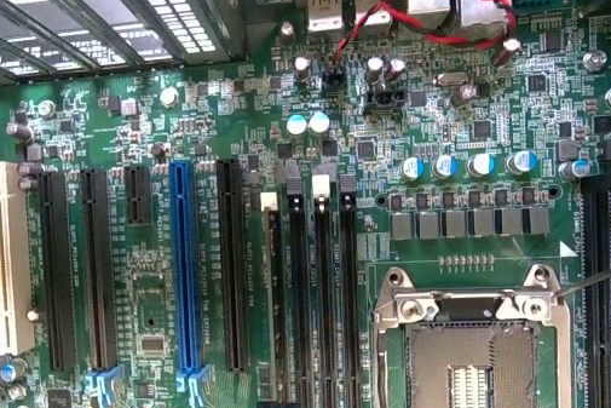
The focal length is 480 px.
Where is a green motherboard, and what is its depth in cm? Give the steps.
Pixel: (119, 131)
Opposite edges: (31, 261), (581, 263)
Apparent span = √((581 − 31)² + (263 − 261)²) = 550 px
Actual span ≈ 23.7 cm
Distance = focal length × actual span ÷ apparent span = 480 × 23.7 ÷ 550 = 20.7 cm
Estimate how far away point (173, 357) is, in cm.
21.6
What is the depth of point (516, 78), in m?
0.189
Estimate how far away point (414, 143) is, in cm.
19.6
